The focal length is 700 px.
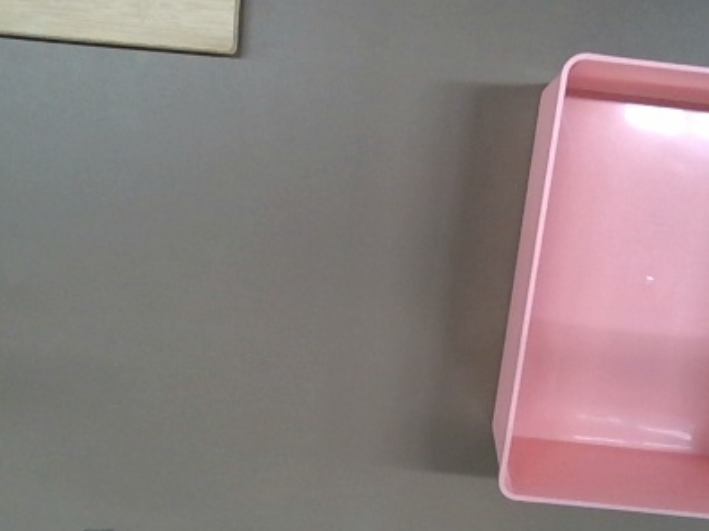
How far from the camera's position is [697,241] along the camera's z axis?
22.41 inches

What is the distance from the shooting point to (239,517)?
0.624 meters

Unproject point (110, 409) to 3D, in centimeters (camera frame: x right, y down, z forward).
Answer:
(-21.5, 12.8, 61.2)

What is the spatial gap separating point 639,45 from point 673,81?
2.63 inches

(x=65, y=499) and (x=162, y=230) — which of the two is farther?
(x=65, y=499)

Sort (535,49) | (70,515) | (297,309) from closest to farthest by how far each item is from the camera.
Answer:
(535,49), (297,309), (70,515)

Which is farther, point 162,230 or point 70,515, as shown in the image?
point 70,515

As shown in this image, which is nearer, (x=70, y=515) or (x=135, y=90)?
(x=135, y=90)

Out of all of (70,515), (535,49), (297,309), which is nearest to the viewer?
(535,49)

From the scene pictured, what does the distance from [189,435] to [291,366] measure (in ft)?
0.368

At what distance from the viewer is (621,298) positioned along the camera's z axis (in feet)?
1.898

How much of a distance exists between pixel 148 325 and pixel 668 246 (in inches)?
17.49

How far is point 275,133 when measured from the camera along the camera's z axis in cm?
56.9

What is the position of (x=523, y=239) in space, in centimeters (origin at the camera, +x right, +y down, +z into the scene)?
(13.6, -2.1, 55.8)

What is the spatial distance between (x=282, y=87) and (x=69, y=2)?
0.570ft

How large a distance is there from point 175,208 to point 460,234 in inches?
9.34

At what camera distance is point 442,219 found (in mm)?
575

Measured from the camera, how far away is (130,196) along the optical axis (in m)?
0.582

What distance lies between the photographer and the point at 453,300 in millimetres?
585

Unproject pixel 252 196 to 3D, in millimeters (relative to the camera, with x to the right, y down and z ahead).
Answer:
(-84, -56, 578)

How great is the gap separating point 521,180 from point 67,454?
0.464m

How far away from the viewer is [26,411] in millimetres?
615

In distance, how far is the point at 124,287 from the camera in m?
0.594
